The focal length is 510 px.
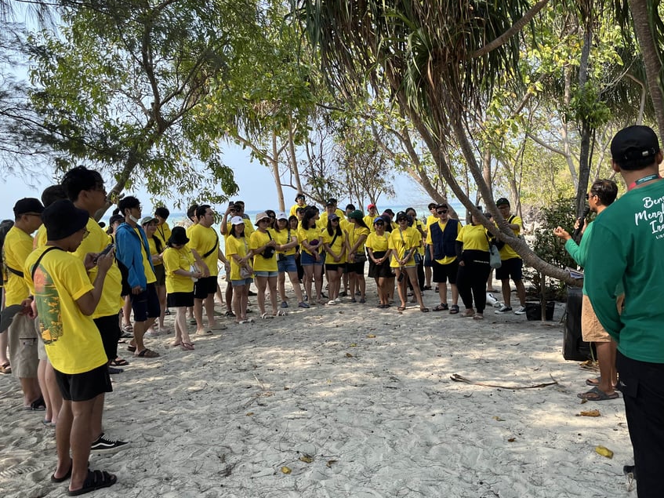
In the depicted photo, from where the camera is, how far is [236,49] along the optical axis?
7377 mm

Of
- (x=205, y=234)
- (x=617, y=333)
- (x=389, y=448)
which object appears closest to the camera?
(x=617, y=333)

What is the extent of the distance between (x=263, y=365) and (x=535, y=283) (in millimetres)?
4295

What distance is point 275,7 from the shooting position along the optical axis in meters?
7.94

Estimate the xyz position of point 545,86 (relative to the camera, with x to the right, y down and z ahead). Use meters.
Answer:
(5.13, -3.89, 12.34)

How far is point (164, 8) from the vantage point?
6.18 meters

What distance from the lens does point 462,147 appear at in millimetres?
4770

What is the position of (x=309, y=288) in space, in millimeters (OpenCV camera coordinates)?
(-422, 738, 9596)

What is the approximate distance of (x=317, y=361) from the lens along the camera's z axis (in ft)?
18.6

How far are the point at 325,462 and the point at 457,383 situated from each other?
1875 millimetres

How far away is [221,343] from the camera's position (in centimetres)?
674

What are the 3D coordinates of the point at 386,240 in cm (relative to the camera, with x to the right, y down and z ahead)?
(94, -14, 885)

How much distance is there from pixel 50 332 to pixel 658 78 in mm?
3959

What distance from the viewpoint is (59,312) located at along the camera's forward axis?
9.17 ft

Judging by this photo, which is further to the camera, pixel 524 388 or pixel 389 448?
pixel 524 388

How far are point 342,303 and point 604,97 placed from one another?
26.8ft

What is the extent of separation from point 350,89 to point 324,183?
37.1 ft

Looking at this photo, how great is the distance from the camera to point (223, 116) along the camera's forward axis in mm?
8293

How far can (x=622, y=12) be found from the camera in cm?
409

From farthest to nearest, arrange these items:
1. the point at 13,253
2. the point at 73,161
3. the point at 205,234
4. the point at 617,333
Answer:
the point at 205,234, the point at 73,161, the point at 13,253, the point at 617,333

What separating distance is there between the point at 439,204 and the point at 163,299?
465cm

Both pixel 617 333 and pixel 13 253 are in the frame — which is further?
pixel 13 253

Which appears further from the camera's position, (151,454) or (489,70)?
(489,70)
